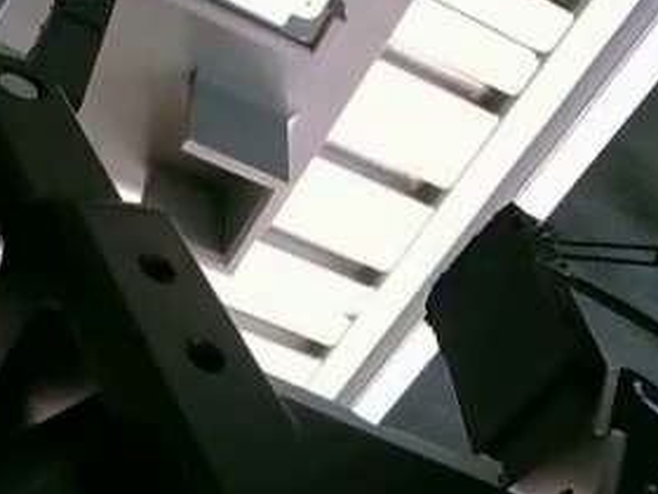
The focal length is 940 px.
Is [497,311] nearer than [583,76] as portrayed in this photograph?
Yes

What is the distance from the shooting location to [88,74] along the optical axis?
123 millimetres

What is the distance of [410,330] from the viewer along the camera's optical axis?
362mm

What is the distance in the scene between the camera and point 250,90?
290mm

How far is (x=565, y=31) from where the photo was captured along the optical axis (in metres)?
0.294

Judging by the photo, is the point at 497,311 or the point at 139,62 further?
the point at 139,62

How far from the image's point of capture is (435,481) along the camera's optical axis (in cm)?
9.0

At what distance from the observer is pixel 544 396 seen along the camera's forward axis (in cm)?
12.9

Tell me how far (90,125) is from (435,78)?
11.2 centimetres

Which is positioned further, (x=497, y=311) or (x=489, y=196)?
(x=489, y=196)

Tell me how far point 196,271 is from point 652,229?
1403 millimetres

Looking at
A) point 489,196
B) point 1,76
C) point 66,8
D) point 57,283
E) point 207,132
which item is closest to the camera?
point 57,283

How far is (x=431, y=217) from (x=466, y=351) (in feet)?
0.630

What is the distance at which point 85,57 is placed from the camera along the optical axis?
0.124 m

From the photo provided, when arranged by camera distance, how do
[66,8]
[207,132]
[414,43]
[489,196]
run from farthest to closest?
[489,196] > [414,43] > [207,132] > [66,8]

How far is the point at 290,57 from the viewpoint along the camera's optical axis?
0.932ft

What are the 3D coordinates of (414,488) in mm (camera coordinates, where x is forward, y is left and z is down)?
(88, -8, 22)

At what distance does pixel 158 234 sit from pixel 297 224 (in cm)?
24.1

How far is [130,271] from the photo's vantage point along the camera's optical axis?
82mm

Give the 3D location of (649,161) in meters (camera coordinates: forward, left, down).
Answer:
(1.339, -0.442, -0.121)

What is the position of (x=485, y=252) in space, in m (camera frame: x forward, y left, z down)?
(0.149, -0.024, 0.001)

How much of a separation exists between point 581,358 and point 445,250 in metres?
0.212

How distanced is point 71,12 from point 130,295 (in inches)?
2.50
